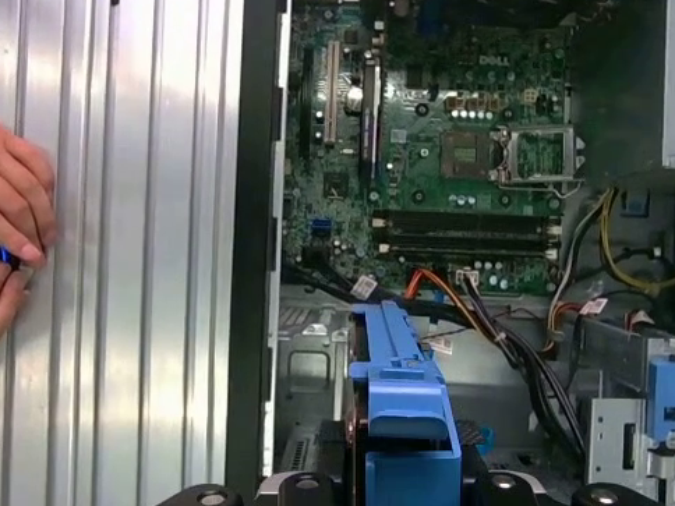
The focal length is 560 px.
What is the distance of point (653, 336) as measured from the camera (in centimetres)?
33.5

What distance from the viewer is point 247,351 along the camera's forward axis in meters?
0.322

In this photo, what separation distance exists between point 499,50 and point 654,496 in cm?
35.9

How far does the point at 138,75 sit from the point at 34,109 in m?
0.098

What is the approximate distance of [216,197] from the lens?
0.499 m

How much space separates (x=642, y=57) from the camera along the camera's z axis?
35.8cm

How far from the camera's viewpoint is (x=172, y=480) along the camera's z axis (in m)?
0.504

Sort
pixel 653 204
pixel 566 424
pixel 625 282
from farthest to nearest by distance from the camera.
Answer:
pixel 653 204
pixel 625 282
pixel 566 424

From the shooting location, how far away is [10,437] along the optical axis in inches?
20.04

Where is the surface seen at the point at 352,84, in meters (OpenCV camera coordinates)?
(0.013, -0.145, 0.470)

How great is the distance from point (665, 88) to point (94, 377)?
1.649ft

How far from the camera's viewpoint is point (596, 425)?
1.090 feet

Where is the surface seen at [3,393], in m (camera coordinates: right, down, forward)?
(-0.297, 0.125, 0.505)

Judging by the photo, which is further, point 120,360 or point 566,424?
point 120,360

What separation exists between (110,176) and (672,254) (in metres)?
0.510

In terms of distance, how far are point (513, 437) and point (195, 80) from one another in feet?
1.418

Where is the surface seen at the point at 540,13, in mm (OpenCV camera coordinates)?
(150, -177, 395)

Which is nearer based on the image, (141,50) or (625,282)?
(625,282)

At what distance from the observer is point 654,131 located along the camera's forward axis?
13.37 inches

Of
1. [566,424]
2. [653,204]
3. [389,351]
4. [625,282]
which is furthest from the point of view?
[653,204]

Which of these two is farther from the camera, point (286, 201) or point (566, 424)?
point (286, 201)

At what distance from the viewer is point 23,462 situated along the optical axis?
19.93 inches

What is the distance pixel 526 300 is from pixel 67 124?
0.440 m
